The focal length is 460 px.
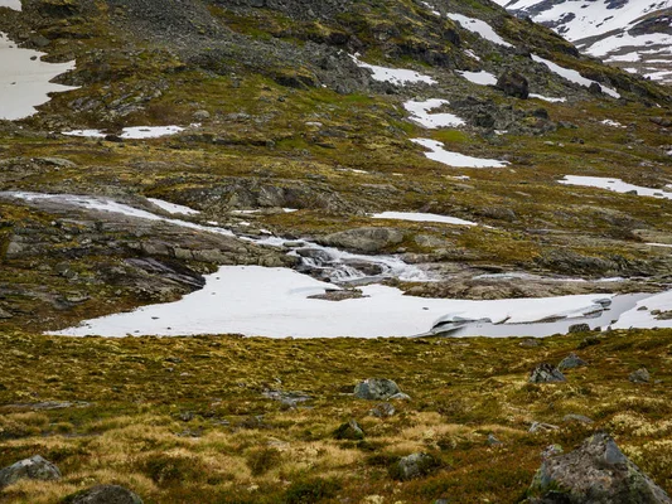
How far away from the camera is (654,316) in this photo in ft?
132

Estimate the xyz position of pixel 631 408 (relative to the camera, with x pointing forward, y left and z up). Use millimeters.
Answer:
(19092, -12139, -6459)

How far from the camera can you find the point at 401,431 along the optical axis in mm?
18512

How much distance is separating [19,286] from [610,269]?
66711 mm

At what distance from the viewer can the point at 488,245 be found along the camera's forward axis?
6584cm

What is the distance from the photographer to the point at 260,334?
40853 millimetres

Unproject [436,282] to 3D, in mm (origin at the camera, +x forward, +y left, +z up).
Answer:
(53452, -11614, -3557)

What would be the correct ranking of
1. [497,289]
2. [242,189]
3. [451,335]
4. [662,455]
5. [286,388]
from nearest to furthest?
[662,455]
[286,388]
[451,335]
[497,289]
[242,189]

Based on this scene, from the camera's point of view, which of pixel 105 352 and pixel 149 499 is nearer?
pixel 149 499

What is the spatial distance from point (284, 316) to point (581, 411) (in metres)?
29.4

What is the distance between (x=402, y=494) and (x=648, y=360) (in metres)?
23.4

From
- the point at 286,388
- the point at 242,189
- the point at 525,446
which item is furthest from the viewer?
the point at 242,189

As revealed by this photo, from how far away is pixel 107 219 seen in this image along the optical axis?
57415 mm

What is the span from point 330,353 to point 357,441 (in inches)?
721

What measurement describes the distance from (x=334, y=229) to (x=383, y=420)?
160 feet

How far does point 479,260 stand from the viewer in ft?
199

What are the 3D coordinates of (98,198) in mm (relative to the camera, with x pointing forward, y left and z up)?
(65922, 33615, 7599)

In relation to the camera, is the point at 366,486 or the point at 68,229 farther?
the point at 68,229

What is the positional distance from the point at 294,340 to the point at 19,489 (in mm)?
26782

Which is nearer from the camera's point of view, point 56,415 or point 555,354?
point 56,415

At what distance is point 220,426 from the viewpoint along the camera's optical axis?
20163mm

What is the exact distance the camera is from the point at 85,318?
3869 centimetres

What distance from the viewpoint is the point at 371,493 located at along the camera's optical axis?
12.8 meters
